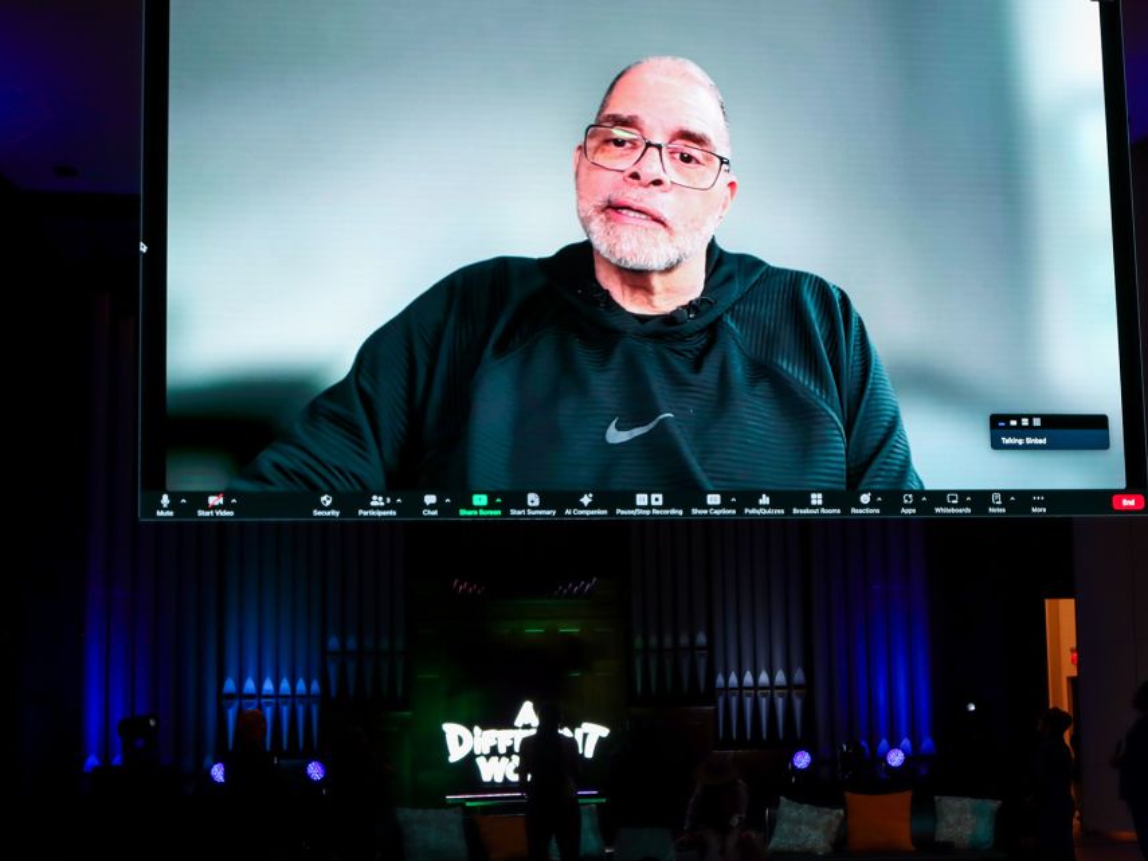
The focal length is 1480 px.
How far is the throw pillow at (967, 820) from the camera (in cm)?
867.2
